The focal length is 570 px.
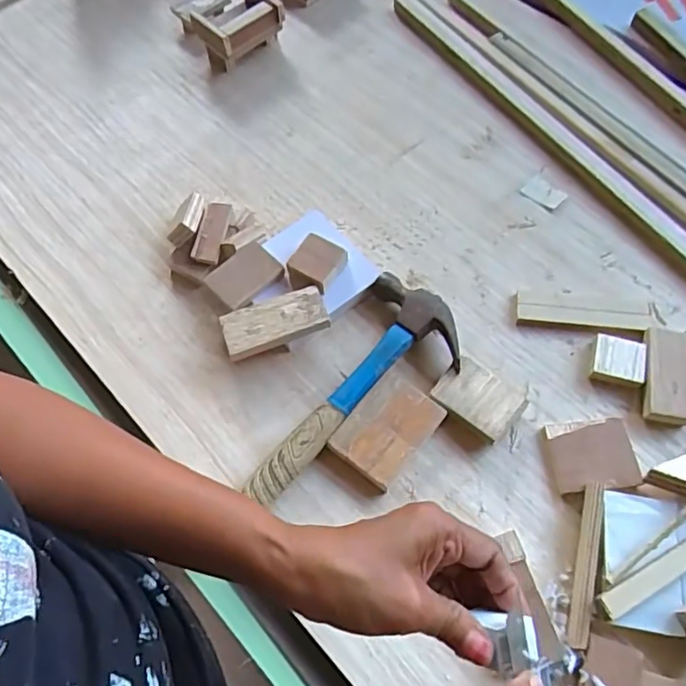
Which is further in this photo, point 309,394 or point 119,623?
point 309,394

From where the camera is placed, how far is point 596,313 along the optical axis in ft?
1.666

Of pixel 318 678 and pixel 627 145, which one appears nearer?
pixel 318 678

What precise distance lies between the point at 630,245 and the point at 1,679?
57.8 centimetres

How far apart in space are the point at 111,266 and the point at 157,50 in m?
0.311

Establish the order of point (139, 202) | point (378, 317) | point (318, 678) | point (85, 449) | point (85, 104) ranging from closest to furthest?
point (85, 449), point (318, 678), point (378, 317), point (139, 202), point (85, 104)

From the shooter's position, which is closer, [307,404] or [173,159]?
[307,404]

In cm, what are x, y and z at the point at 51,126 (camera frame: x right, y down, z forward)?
(-32.7, -24.4, 63.6)

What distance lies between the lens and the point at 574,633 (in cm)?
39.2

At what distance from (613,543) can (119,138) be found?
61.9 centimetres

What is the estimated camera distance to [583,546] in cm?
41.1

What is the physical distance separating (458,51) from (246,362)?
0.454 meters

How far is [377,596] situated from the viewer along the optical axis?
0.836 ft

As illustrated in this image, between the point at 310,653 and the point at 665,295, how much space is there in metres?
0.433

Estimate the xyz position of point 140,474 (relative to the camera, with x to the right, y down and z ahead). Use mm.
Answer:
(-103, 67, 286)

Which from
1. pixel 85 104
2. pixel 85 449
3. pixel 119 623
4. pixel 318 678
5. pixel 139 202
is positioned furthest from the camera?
pixel 85 104

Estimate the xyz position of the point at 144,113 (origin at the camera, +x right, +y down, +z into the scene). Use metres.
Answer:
(-0.229, -0.264, 0.649)

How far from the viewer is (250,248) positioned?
0.527 m

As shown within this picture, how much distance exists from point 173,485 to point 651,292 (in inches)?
18.02

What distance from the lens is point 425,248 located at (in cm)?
55.8

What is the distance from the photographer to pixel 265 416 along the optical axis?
1.579 ft

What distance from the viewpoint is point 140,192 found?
59.2cm

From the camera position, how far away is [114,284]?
550mm
